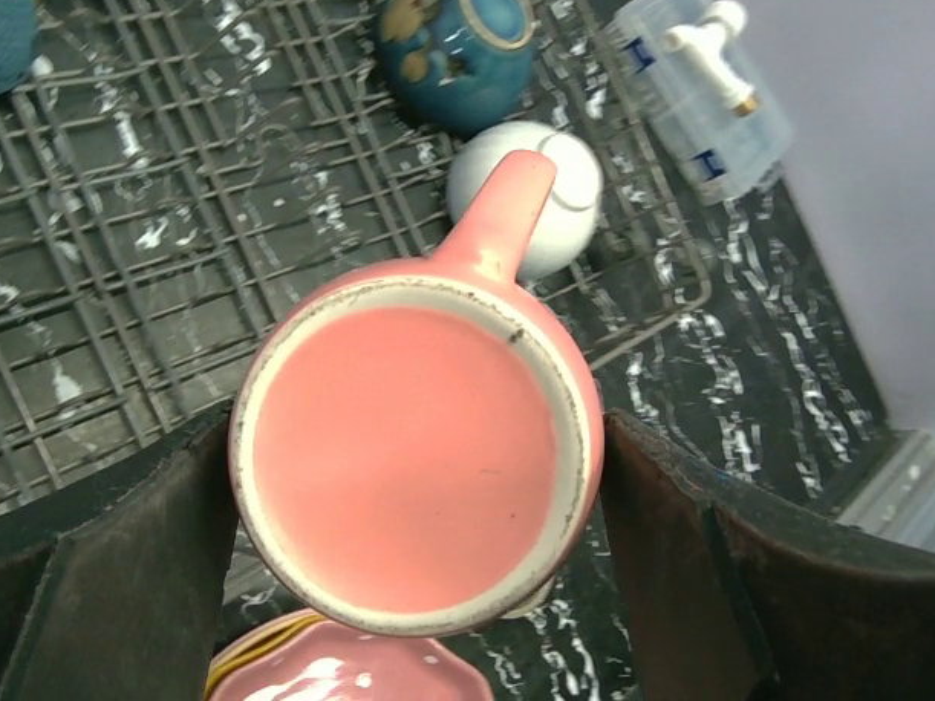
Which of the white bowl and the pink mug is at the greater distance from the camera? Return JSON.
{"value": "white bowl"}
How wide is the pink mug, for grasping purposes, in millimetres? Return JSON.
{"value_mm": 61}
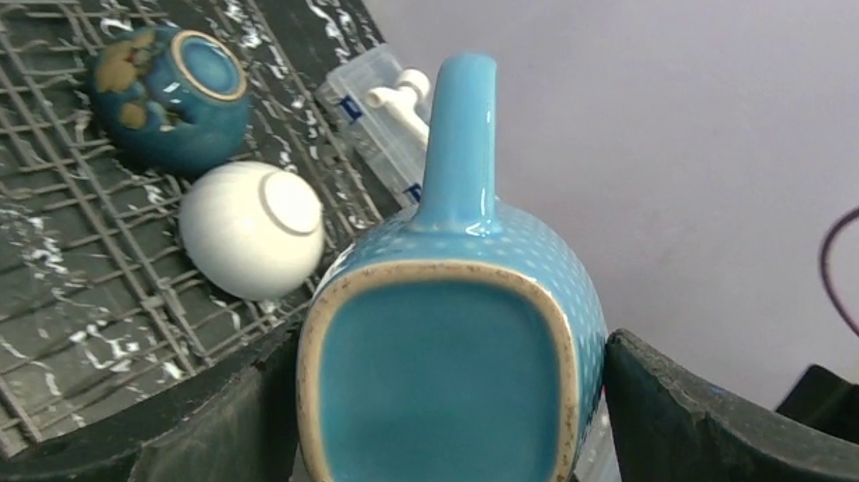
Which of the blue mug at (453, 333) and the dish rack at (56, 315) is at the greater distance from the camera? Return JSON.
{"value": "dish rack"}
How wide is the white bowl at (248, 218), for grasping purposes, in millimetres? Return JSON.
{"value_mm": 110}
